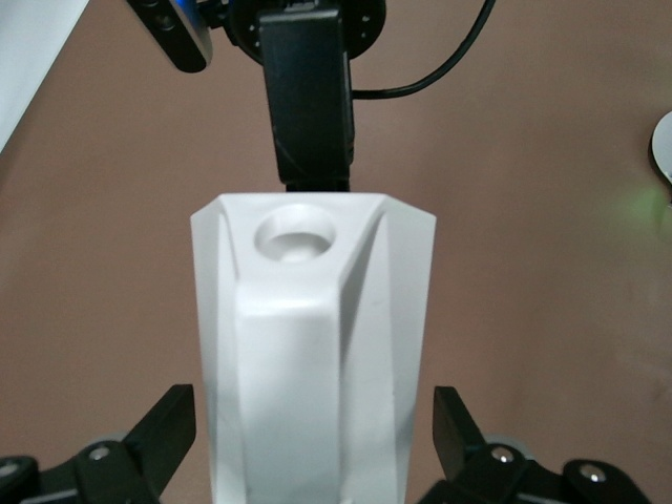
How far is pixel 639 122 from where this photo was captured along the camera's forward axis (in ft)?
2.089

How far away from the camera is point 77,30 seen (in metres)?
0.648

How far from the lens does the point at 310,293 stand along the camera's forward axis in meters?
0.117

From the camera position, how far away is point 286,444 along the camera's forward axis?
0.416 feet

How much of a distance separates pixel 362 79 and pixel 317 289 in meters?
0.600

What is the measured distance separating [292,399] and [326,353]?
1.9 centimetres

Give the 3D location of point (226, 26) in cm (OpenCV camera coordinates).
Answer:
(-6.8, -13.9, 24.4)

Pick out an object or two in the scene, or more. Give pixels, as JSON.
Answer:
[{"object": "cup", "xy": [664, 148]}]

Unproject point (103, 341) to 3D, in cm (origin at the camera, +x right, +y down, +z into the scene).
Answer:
(-33.1, 12.0, 56.8)

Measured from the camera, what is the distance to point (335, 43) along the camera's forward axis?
19.6 centimetres

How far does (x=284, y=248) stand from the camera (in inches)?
5.57

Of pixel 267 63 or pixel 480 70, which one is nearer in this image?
pixel 267 63

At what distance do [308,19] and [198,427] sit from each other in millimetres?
528

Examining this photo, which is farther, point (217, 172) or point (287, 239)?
point (217, 172)

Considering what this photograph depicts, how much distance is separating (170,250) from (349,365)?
51.9 cm

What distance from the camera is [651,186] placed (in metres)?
0.619

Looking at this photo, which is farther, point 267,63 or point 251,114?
point 251,114

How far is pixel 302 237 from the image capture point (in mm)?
144
